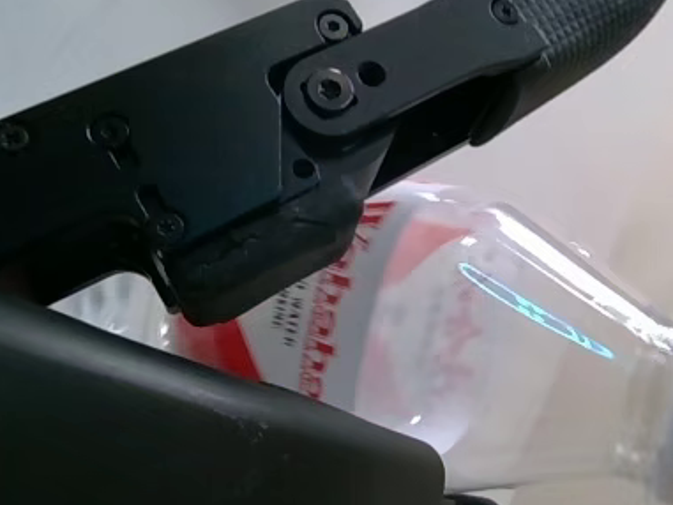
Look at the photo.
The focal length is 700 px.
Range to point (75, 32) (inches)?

7.2 in, roughly.

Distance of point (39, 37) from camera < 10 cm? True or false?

false

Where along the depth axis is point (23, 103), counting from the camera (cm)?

Depth: 17.4 cm.

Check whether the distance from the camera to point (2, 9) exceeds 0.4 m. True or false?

false

